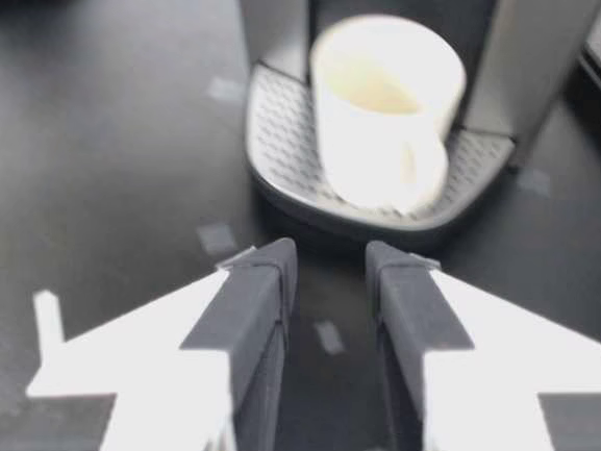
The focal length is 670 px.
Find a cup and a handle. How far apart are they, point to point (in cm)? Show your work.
Cup: pixel (387, 77), depth ≈ 38.5 cm
Handle: pixel (420, 186), depth ≈ 35.5 cm
Offset across the image ≈ 6.9 cm
Depth offset = 38.5 - 35.5 = 3.0 cm
Distance = √(offset across the image² + depth offset²) = √(6.9² + 3.0²) = 7.5 cm
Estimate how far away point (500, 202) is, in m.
0.456
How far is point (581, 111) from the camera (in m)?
0.508
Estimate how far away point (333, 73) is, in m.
0.374
